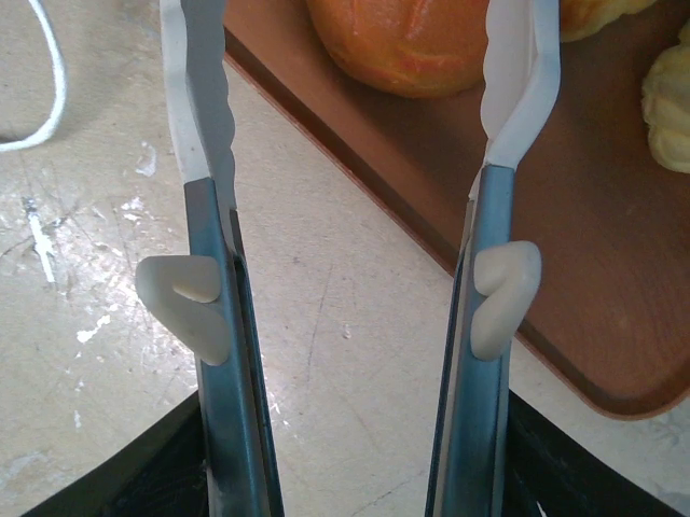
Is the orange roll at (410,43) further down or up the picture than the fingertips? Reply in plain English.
In the picture, the orange roll at (410,43) appears further up.
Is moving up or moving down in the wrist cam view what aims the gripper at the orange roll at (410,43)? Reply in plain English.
To be aimed dead at the orange roll at (410,43), I should move in my camera view up.
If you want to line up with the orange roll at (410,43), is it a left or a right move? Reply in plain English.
To grasp the orange roll at (410,43), the jaws have to slide right.
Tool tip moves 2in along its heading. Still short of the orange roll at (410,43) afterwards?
Yes.
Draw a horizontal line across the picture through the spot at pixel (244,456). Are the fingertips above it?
Yes.
